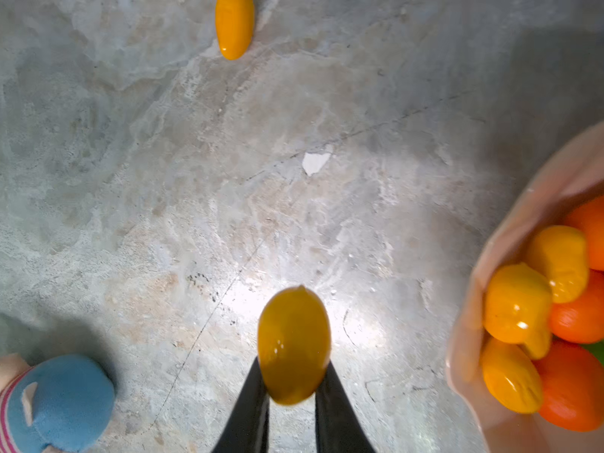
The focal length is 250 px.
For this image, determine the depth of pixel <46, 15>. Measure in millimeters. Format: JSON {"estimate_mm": 189}
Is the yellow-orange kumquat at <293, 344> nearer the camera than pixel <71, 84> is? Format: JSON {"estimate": true}
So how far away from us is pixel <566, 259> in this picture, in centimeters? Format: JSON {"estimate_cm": 13.2}
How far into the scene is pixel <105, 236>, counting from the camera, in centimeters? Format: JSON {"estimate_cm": 22.5}
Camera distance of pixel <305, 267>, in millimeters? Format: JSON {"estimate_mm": 204}
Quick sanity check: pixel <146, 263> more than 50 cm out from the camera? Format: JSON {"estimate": false}
